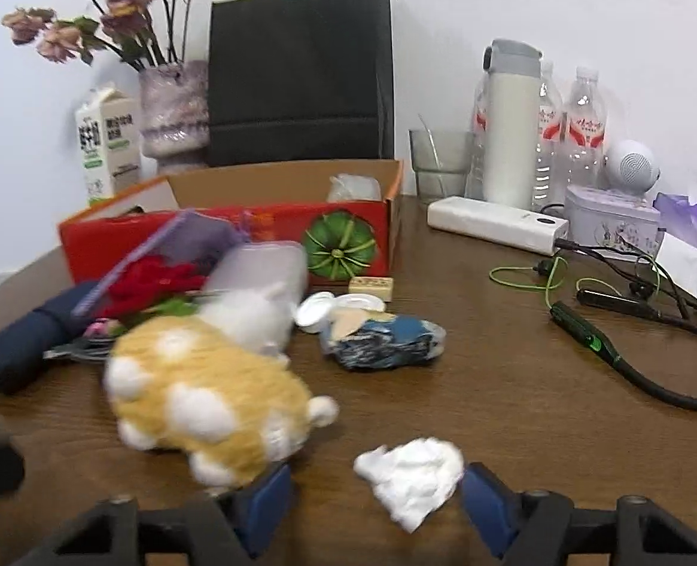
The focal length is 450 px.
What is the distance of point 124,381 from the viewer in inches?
6.93

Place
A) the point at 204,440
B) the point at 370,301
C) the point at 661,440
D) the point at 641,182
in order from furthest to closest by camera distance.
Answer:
the point at 641,182 > the point at 370,301 > the point at 661,440 > the point at 204,440

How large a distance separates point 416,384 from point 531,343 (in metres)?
0.092

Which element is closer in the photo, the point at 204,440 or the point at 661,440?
the point at 204,440

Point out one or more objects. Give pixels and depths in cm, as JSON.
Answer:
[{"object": "brown table", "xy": [556, 443], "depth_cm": 19.2}, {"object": "open red box", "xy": [282, 223], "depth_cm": 35.0}, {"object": "crumpled white tissue", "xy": [413, 482], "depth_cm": 15.8}, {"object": "power strip", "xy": [496, 222], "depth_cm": 45.4}, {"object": "blue wrapper", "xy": [383, 342], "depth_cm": 25.3}, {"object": "red flower", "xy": [155, 288], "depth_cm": 21.0}]

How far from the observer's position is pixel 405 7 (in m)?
0.579

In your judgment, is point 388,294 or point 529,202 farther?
point 529,202

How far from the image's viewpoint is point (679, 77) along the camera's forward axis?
1.600ft

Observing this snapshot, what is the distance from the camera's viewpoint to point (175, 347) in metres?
0.185

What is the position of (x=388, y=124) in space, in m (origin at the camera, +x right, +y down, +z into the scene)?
(0.052, -0.225, 0.598)

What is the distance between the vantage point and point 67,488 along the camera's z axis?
175mm

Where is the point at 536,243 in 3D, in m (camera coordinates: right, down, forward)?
(0.190, -0.046, 0.428)

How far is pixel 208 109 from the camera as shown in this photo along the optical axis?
1.992ft

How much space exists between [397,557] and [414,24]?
67.1 centimetres

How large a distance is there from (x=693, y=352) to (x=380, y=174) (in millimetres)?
401

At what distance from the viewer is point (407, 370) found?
257 mm

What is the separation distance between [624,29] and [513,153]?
0.312 metres

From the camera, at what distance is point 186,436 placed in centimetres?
16.5
